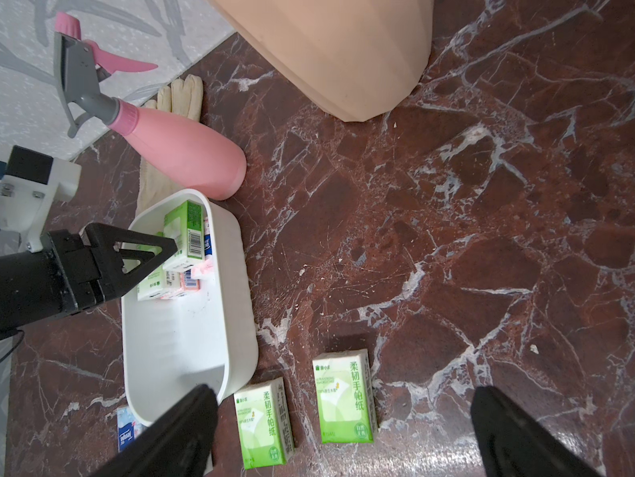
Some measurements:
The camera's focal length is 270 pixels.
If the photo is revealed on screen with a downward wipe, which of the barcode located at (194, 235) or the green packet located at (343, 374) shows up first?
The barcode
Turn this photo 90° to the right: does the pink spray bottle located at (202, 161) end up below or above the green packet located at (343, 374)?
Above
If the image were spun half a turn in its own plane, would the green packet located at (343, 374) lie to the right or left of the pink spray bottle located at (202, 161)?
Left
